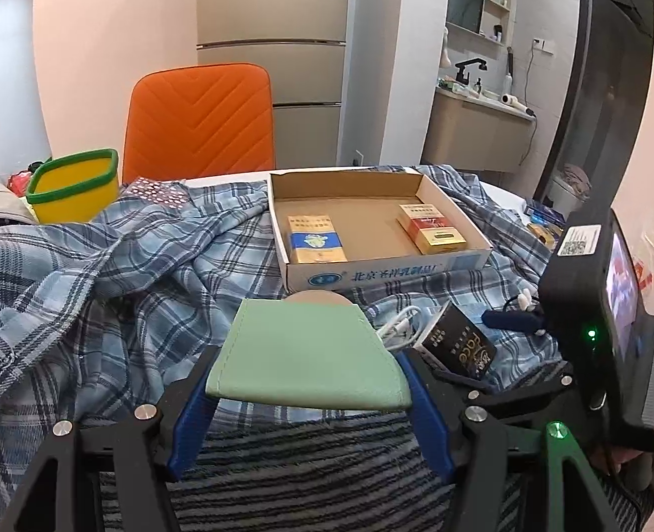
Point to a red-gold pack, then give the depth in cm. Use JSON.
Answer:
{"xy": [430, 228], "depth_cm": 36.8}

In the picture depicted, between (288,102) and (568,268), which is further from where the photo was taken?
(288,102)

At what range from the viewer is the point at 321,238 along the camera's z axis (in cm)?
33.0

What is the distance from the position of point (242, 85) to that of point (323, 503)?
70.2cm

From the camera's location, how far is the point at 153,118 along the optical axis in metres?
0.57

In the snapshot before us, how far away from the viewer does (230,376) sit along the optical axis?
9.6 centimetres

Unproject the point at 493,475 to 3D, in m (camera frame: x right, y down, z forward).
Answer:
(0.039, 0.047, 0.050)

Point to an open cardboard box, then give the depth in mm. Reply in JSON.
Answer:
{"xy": [377, 232], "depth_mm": 388}

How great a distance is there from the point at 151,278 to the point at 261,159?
0.47m

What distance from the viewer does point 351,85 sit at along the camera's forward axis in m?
1.45

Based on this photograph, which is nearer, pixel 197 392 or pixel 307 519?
pixel 197 392

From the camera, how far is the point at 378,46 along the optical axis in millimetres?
1133

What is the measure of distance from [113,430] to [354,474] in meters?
0.12

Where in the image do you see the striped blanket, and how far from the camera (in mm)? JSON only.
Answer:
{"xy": [309, 478], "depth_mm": 136}

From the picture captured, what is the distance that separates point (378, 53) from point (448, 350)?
140.1cm

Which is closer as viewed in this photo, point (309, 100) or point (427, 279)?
point (427, 279)

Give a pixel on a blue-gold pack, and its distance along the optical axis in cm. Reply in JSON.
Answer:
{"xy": [314, 237], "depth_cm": 33.0}

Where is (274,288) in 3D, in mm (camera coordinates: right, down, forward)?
(-52, 22, 300)

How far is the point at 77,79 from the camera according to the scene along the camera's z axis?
0.92 metres

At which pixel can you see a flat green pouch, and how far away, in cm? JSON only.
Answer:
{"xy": [307, 356], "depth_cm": 11.4}

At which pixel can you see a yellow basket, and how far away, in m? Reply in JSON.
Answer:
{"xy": [72, 185], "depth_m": 0.268}

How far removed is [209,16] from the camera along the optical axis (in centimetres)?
69.2

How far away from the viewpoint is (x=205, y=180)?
0.47 m
